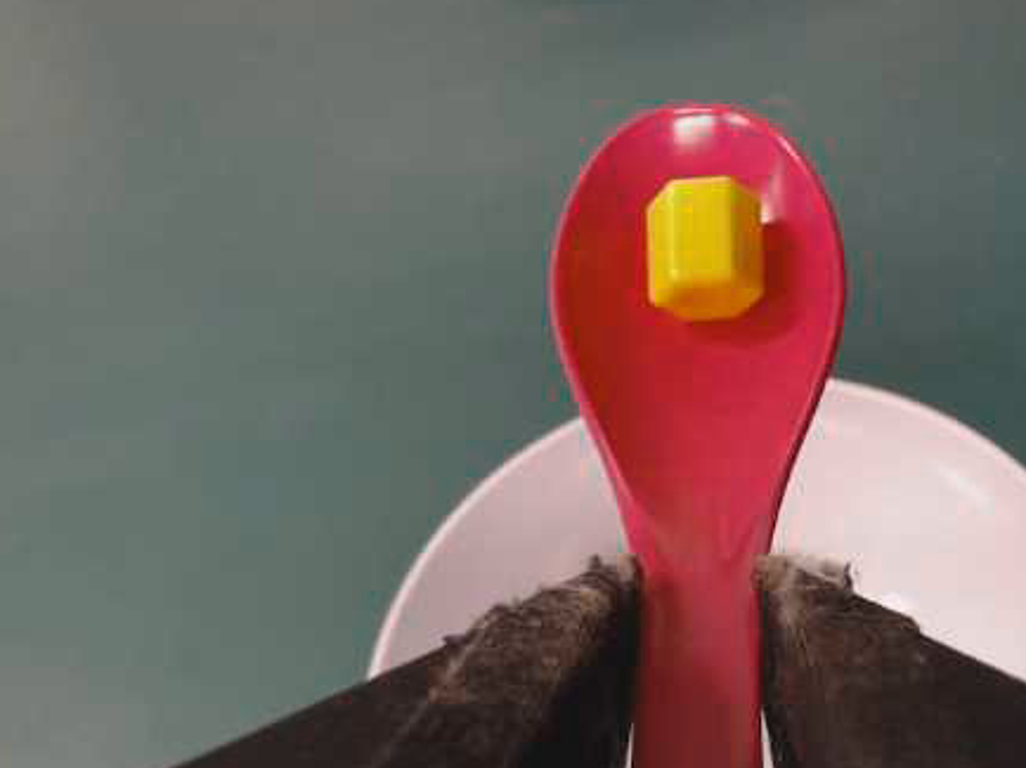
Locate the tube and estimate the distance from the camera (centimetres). not in the image
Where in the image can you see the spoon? x=698, y=398
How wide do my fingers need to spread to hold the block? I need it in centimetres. 1.1
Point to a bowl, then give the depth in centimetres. x=968, y=528, 33.5 centimetres
